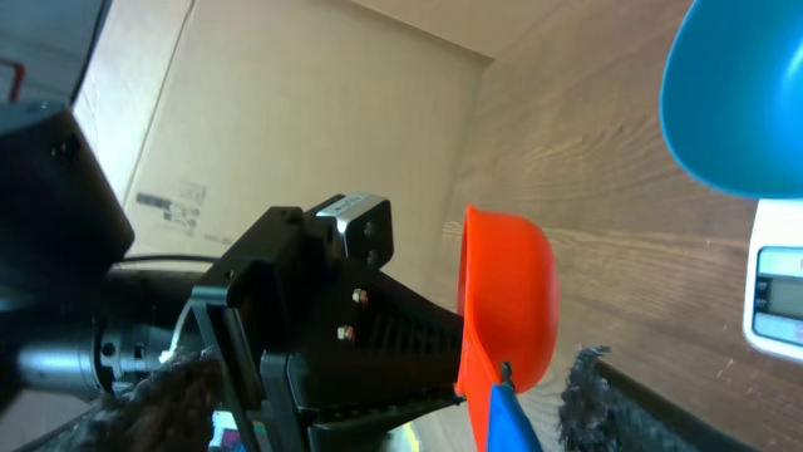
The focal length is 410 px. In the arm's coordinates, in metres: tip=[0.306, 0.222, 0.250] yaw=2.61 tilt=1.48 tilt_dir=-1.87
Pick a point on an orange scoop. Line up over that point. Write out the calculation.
Orange scoop: pixel (508, 274)
Going straight down, the gripper lands at: (463, 387)
Gap right in the image: about 0.017 m
Gap up in the image: about 0.025 m
Image right, in the arm's axes = (cos(yaw), sin(yaw)) = (cos(2.61), sin(2.61)) = (-0.862, 0.507)
Image up, in the arm's axes = (-sin(yaw), cos(yaw)) = (-0.507, -0.862)
Move = gap right * image right + gap up * image up = 0.017 * (-0.862, 0.507) + 0.025 * (-0.507, -0.862) = (-0.027, -0.013) m
Goal = tip + move = (0.306, 0.222) + (-0.027, -0.013) = (0.279, 0.209) m
Distance to move = sqrt((-0.027)^2 + (-0.013)^2) = 0.030 m
Already lined up (within 0.02 m)? 0.030 >= 0.02, so no
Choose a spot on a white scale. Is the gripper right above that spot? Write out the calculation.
White scale: pixel (773, 286)
Going straight down, the gripper lands at: (463, 387)
Gap right in the image: about -0.012 m, ignoring height (the point only appears right of the landing spot because of the viewpoint)
Gap up in the image: about 0.115 m
Image right, in the arm's axes = (cos(yaw), sin(yaw)) = (cos(2.61), sin(2.61)) = (-0.862, 0.507)
Image up, in the arm's axes = (-sin(yaw), cos(yaw)) = (-0.507, -0.862)
Move = gap right * image right + gap up * image up = -0.012 * (-0.862, 0.507) + 0.115 * (-0.507, -0.862) = (-0.048, -0.105) m
Goal = tip + move = (0.306, 0.222) + (-0.048, -0.105) = (0.258, 0.117) m
Distance to move = sqrt((-0.048)^2 + (-0.105)^2) = 0.115 m
Lined up (within 0.02 m)? 0.115 >= 0.02, so no
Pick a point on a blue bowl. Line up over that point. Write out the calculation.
Blue bowl: pixel (732, 93)
Going straight down, the gripper lands at: (463, 387)
Gap right in the image: about 0.064 m
Gap up in the image: about 0.194 m
Image right, in the arm's axes = (cos(yaw), sin(yaw)) = (cos(2.61), sin(2.61)) = (-0.862, 0.507)
Image up, in the arm's axes = (-sin(yaw), cos(yaw)) = (-0.507, -0.862)
Move = gap right * image right + gap up * image up = 0.064 * (-0.862, 0.507) + 0.194 * (-0.507, -0.862) = (-0.154, -0.135) m
Goal = tip + move = (0.306, 0.222) + (-0.154, -0.135) = (0.152, 0.087) m
Distance to move = sqrt((-0.154)^2 + (-0.135)^2) = 0.205 m
Already lined up (within 0.02 m)? 0.205 >= 0.02, so no
